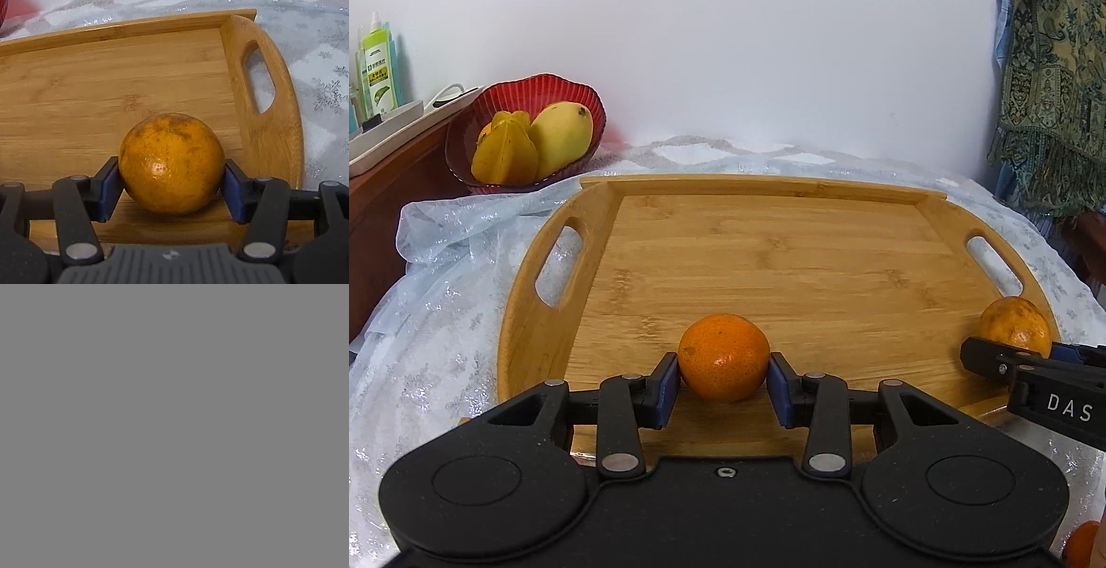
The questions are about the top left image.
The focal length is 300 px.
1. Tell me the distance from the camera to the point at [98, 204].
4 inches
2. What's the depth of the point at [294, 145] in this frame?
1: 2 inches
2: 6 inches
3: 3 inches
2: 6 inches
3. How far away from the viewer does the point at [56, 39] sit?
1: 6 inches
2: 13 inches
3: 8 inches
2: 13 inches
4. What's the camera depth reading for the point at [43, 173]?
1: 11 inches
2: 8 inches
2: 8 inches
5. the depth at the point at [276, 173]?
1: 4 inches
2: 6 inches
2: 6 inches
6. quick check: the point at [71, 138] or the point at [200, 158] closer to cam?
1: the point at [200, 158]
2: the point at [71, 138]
1: the point at [200, 158]
